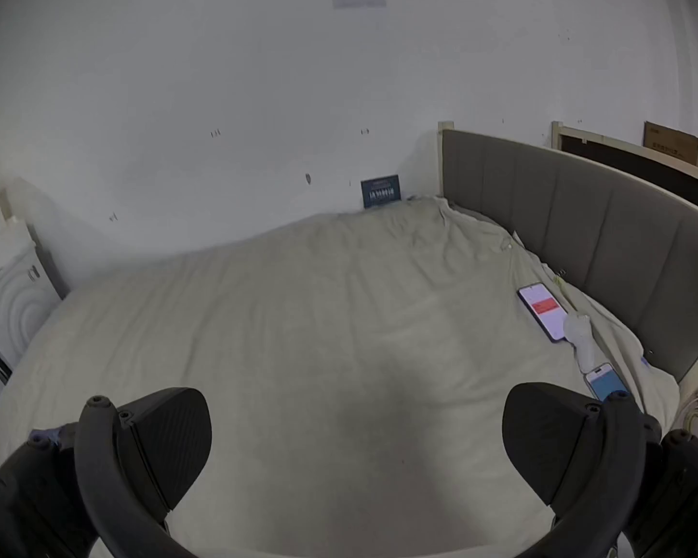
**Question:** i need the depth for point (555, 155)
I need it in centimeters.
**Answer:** 48.2

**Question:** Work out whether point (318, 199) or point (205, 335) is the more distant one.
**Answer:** point (318, 199)

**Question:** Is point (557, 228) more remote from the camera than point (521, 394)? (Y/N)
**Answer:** Y

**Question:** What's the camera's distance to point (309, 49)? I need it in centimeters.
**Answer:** 80.6

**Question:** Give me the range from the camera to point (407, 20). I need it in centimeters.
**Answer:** 77.8

